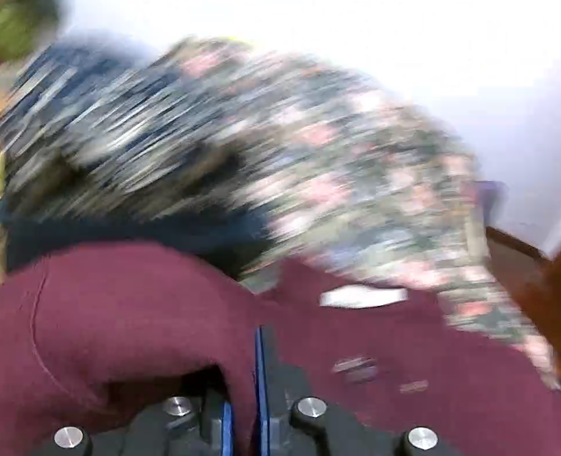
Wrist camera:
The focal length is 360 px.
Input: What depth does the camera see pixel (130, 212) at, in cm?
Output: 24.1 cm
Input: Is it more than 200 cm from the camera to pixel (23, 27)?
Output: no
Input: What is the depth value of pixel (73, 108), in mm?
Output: 205 mm
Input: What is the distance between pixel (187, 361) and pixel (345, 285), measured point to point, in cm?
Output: 28.0 cm
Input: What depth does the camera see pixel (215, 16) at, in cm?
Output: 124.4 cm
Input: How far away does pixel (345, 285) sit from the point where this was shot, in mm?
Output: 345 mm
